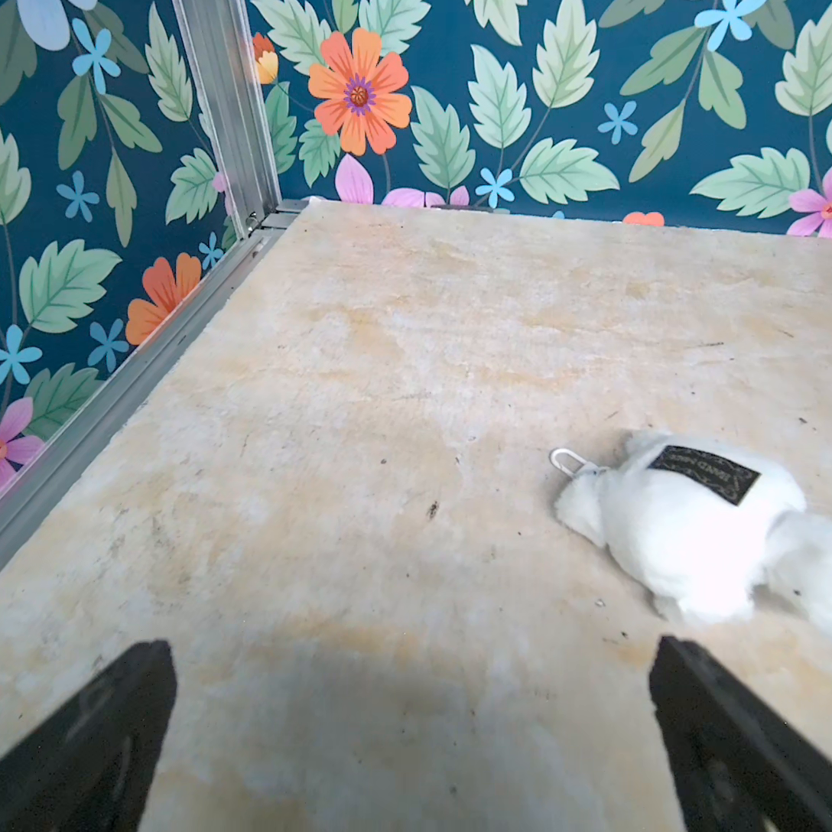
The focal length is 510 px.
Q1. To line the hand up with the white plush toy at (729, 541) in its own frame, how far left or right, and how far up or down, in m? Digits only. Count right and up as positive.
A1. 0.096, -0.028

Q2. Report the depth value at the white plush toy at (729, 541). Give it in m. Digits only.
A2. 0.160

